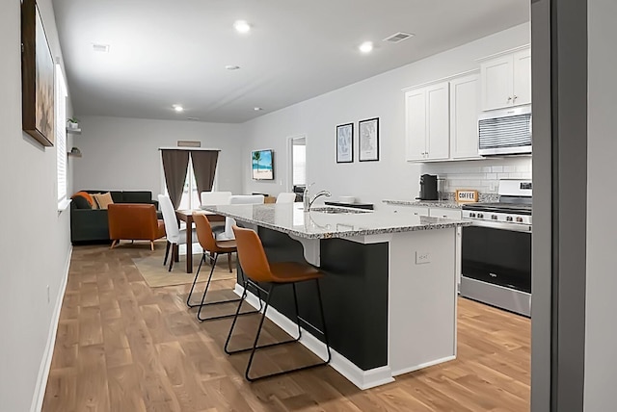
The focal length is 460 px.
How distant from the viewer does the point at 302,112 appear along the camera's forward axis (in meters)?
8.62

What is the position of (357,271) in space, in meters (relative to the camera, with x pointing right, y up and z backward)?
(0.29, -0.39, -2.74)

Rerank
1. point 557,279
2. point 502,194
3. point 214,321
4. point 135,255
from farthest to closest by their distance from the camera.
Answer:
point 135,255 > point 502,194 > point 214,321 > point 557,279

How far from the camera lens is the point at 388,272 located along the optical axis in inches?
107

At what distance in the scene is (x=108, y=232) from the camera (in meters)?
7.95

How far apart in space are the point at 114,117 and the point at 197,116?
1.90 metres

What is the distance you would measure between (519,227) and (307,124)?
5.15 m

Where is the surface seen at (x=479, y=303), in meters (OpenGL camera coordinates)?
(1.64, -0.94, -4.39)

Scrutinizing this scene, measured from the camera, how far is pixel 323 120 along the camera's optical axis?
7883 mm

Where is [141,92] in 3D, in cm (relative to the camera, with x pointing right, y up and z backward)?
(-278, 188, -761)

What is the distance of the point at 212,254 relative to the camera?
4.59 m

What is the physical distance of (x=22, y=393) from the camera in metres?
1.93

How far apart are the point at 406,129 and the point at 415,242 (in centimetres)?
312

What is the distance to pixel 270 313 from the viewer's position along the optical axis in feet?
12.9

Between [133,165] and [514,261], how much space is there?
8995 mm

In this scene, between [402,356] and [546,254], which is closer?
[546,254]

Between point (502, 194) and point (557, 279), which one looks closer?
point (557, 279)

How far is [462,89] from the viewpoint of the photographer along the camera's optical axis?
16.1 feet

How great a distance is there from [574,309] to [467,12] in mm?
3667

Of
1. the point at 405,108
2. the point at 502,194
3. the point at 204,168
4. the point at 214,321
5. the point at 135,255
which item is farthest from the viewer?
the point at 204,168

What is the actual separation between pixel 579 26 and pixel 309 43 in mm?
4173

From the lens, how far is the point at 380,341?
2.71 meters

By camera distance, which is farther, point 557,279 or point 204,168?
point 204,168
